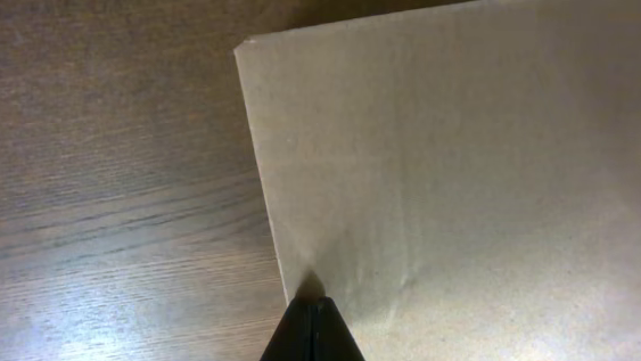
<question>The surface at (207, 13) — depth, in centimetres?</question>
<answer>Maybe 16.6 centimetres.</answer>
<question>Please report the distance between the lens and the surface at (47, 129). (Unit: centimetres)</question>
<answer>Looks like 17.5 centimetres.</answer>
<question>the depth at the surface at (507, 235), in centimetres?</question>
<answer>It's about 19.5 centimetres away.</answer>
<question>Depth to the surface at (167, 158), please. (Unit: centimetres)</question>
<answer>It's 18.3 centimetres away.</answer>
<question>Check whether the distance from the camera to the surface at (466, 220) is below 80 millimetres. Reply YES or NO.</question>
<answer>NO</answer>
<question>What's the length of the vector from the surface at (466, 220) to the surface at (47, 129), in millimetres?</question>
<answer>approx 212 millimetres</answer>
